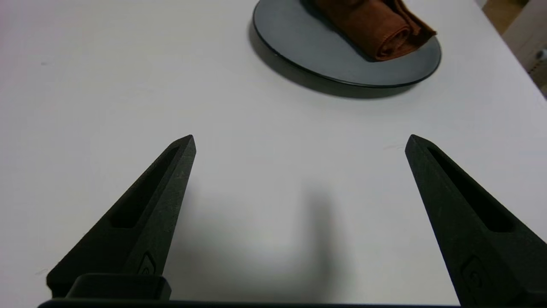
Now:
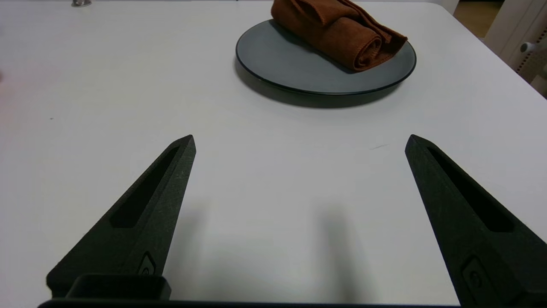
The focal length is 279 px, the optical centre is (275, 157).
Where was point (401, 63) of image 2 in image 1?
[424, 59]
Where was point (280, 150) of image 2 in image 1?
[288, 138]
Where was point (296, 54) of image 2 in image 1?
[316, 30]
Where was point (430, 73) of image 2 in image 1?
[451, 74]
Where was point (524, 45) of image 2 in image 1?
[540, 52]
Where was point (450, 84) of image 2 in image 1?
[469, 89]
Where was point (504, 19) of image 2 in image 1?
[527, 19]
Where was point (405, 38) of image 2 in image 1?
[433, 33]
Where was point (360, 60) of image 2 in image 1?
[383, 50]
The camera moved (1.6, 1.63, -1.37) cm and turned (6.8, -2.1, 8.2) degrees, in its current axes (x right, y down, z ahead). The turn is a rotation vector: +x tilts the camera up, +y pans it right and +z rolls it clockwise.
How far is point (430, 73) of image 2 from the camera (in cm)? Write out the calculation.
In image 1: (451, 74)
Lens distortion: small
With the camera's turn undone = (451, 74) rotated by (-6.8, 2.1, -8.2) degrees = (448, 83)
Disparity in x = 448 - 430 = 18 px
Pixels from centre = 448 - 275 = 173 px
Depth = (focal length * move right - pixels from centre * move ahead) / disparity = (279 * 1.6 - 173 * (-1.37)) / 18 = (446.4 - (-237.01)) / 18 = 683.41 / 18 = 38.0 cm
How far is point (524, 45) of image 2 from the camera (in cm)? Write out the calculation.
In image 1: (540, 52)
Lens distortion: small
With the camera's turn undone = (540, 52) rotated by (-6.8, 2.1, -8.2) degrees = (532, 49)
Disparity in x = 532 - 524 = 8 px, too small to triangulate
Depth ≈ 100.3 cm
